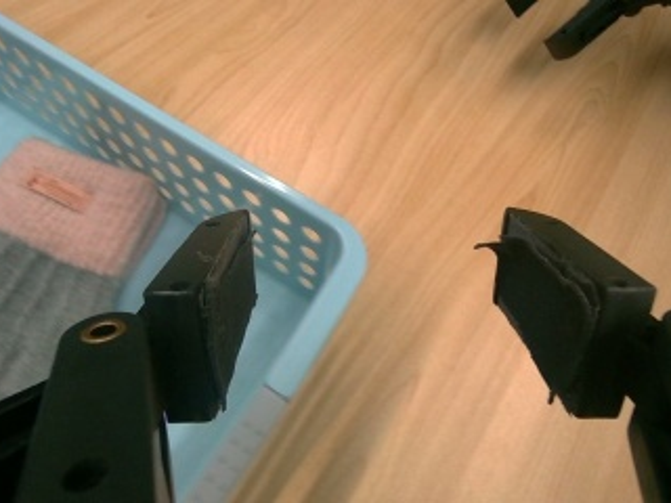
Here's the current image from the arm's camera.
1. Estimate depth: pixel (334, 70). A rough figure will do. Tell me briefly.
Pixel (334, 70) sits about 326 millimeters away.
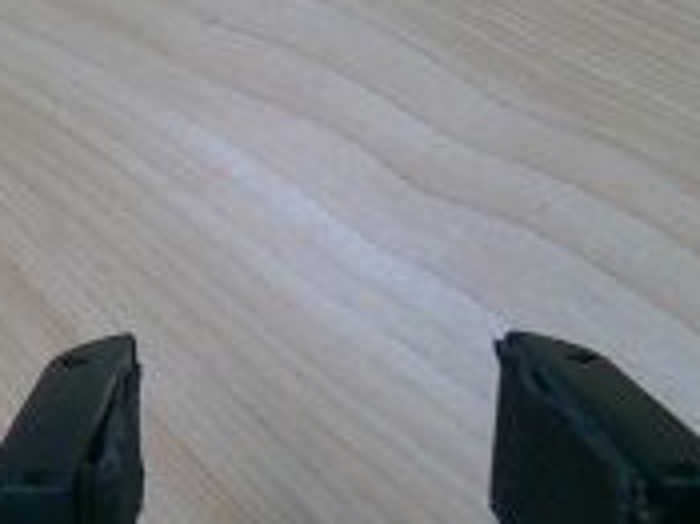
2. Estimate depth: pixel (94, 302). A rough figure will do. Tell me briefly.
Pixel (94, 302) sits about 169 millimeters away.
